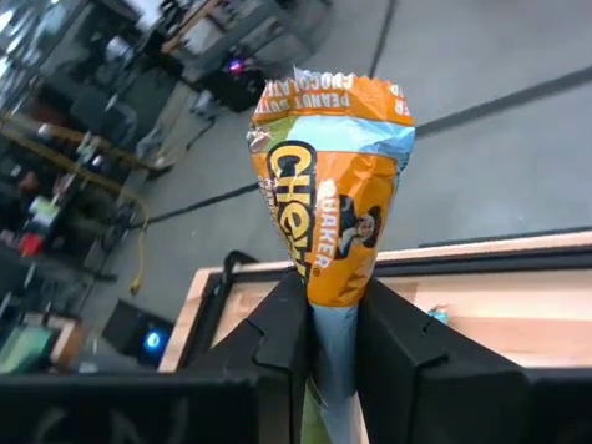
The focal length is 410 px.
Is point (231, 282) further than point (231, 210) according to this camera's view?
No

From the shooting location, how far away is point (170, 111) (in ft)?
17.319

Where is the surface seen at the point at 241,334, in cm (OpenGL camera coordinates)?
(-0.9, -1.9, -6.9)

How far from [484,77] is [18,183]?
433.5 centimetres

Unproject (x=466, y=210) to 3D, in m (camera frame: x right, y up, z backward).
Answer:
(0.659, 0.046, -1.566)

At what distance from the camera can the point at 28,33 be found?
13.521 feet

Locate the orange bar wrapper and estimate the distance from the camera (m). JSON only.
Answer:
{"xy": [329, 196], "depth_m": 0.078}

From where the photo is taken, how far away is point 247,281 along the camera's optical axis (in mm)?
842

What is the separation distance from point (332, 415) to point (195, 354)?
2.637 feet

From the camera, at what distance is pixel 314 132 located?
81 millimetres

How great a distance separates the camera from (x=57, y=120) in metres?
4.316

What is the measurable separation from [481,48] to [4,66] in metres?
4.423

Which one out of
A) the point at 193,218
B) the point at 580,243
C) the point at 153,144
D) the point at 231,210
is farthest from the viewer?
the point at 153,144

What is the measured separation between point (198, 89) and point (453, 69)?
3368mm

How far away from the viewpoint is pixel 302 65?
134.97 inches

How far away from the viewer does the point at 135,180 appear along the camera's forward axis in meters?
4.949

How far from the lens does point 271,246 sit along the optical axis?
244.8 cm

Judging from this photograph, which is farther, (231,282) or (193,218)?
(193,218)
